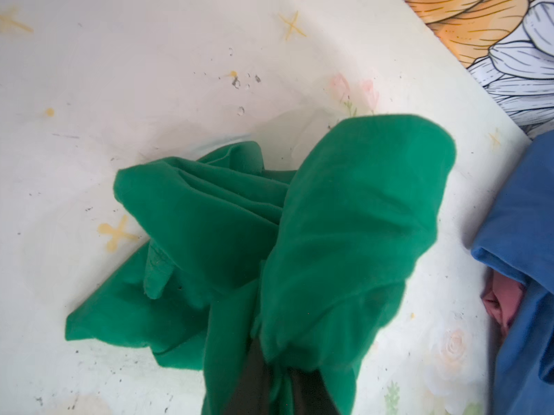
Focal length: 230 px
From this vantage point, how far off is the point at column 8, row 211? About 0.143 m
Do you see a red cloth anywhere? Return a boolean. True
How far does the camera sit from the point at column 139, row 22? About 0.168 m
